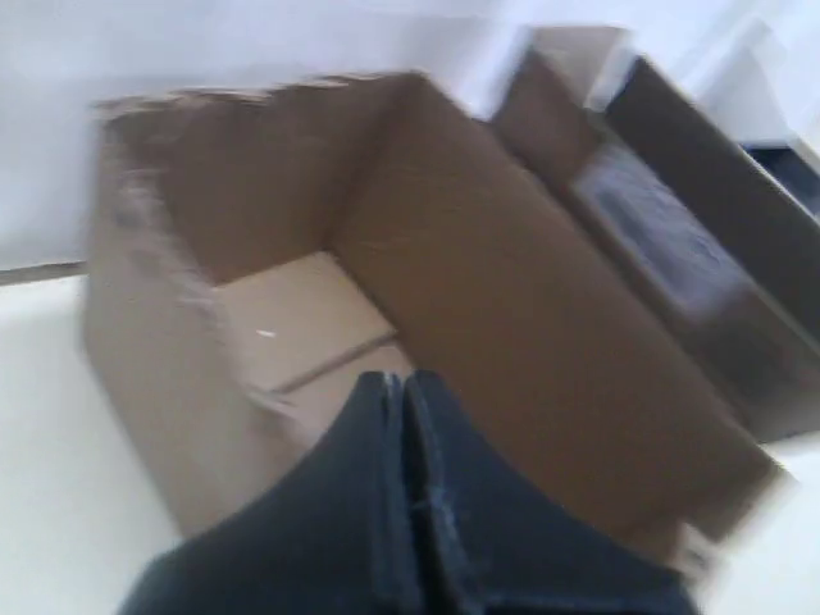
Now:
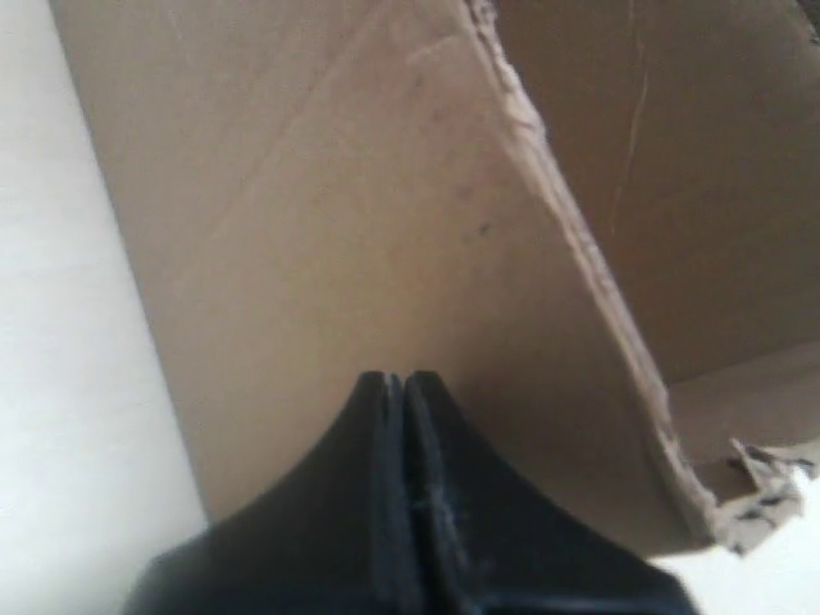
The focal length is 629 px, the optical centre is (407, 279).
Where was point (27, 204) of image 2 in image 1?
[108, 517]
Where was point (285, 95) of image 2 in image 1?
[254, 483]
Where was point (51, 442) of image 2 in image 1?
out of view
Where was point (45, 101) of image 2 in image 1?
[101, 431]
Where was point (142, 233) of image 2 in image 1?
[190, 522]
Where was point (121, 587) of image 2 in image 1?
out of view
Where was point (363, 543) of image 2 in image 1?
on the gripper
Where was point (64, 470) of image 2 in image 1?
out of view
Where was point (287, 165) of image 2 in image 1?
hidden
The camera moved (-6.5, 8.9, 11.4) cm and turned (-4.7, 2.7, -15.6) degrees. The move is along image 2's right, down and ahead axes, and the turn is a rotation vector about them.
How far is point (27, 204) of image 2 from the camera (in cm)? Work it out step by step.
Same point in image 1: (108, 517)
Lens distortion: small
With the camera's turn undone = (108, 517) rotated by (4.7, -2.7, 15.6) degrees = (31, 373)
Disparity in y = 373 - 204 = 169 px
Pixels from centre = 373 - 279 = 94 px
Depth = (focal length · move down - pixels from centre · move ahead) / disparity = (629 · 8.9 - 94 · 11.4) / 169 = (5598.1 - 1071.6) / 169 = 4526.5 / 169 = 26.8 cm
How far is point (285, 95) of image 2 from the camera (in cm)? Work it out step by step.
Same point in image 1: (254, 483)
Lens distortion: small
With the camera's turn undone = (254, 483) rotated by (4.7, -2.7, 15.6) degrees = (184, 379)
Disparity in y = 379 - 95 = 284 px
Pixels from centre = 379 - 279 = 100 px
Depth = (focal length · move down - pixels from centre · move ahead) / disparity = (629 · 8.9 - 100 · 11.4) / 284 = (5598.1 - 1140) / 284 = 4458.1 / 284 = 15.7 cm
